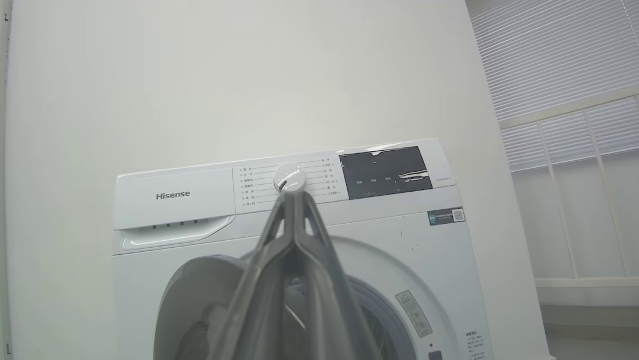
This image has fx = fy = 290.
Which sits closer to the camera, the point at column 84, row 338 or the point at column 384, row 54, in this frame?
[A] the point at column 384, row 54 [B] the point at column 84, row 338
[B]
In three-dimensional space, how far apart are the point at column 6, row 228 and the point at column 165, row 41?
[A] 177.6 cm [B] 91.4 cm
[B]
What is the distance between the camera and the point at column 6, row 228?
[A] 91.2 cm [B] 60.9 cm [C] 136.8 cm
[A]
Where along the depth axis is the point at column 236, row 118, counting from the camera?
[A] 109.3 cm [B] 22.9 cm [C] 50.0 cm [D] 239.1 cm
[A]
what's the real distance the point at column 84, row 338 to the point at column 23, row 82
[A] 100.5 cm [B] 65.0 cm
[A]
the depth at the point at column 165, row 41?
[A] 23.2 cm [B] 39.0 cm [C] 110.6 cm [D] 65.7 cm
[C]
